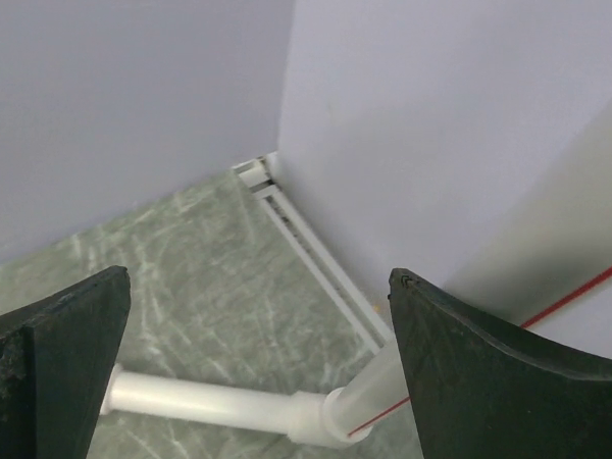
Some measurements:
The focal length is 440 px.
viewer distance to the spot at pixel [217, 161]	43 cm
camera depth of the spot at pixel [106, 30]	27 cm
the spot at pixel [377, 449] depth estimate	32 cm
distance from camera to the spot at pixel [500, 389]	8 cm
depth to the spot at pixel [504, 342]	9 cm
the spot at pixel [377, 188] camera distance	36 cm
